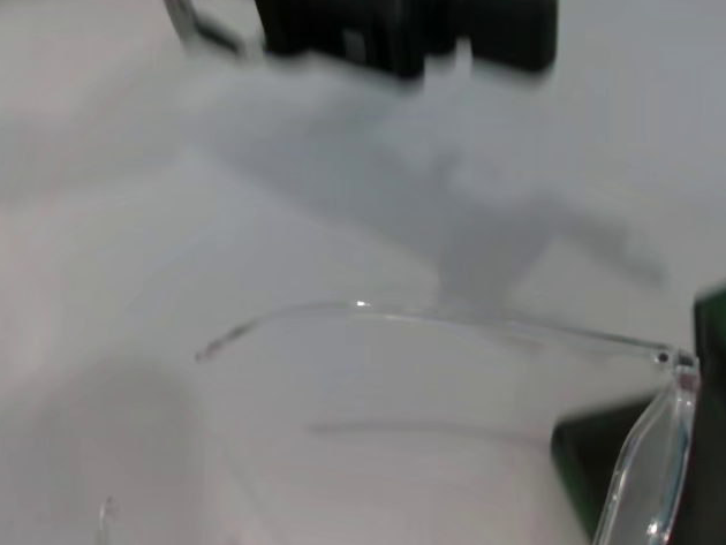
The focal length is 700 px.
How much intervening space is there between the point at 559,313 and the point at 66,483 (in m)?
0.216

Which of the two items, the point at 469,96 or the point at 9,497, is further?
the point at 469,96

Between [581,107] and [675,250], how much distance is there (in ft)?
0.451

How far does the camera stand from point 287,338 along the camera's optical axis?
31.7 centimetres

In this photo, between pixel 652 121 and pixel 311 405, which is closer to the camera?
pixel 311 405

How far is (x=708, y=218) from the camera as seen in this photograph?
34.8 cm

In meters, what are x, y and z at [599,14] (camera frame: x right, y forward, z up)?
(0.172, 0.509, 0.187)

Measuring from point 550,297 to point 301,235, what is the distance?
0.133 meters

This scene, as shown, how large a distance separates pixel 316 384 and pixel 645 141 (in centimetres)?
24.2

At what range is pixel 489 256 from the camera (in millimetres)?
341

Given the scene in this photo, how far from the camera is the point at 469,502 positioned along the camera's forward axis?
0.841ft

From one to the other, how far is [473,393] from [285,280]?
112 mm

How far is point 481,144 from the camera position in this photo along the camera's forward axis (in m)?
0.417

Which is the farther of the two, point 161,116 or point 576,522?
point 161,116

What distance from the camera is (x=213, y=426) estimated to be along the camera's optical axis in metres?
0.287

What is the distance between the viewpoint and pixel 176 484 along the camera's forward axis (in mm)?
271

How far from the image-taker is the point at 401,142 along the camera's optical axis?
0.425 m

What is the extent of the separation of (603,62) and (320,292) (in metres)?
0.269

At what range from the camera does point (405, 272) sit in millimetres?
339

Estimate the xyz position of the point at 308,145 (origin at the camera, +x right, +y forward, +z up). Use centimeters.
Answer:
(-3.3, 42.8, 7.8)

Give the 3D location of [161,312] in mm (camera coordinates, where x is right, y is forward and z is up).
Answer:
(-97, 338, -19)
